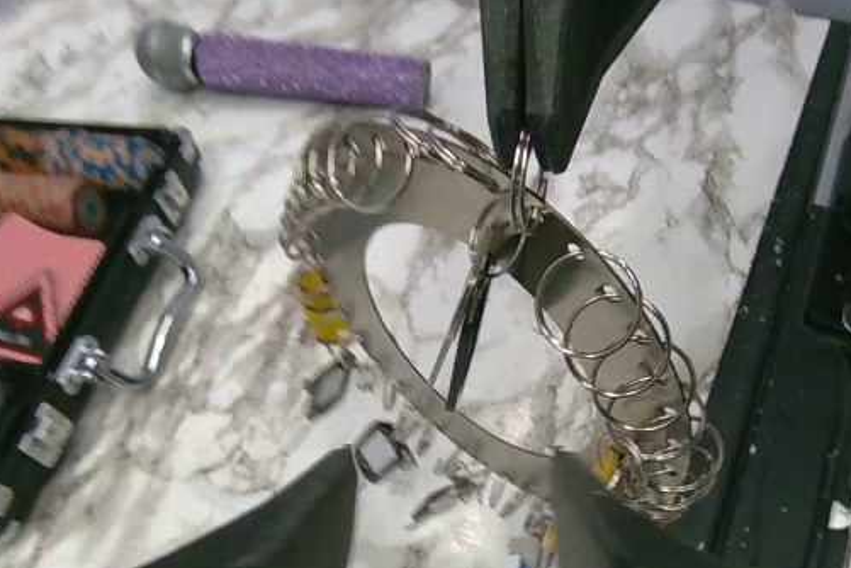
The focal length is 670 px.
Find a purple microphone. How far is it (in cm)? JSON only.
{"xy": [180, 60], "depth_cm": 51.9}
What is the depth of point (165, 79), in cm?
53.1
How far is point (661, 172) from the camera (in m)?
0.49
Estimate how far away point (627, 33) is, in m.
0.14
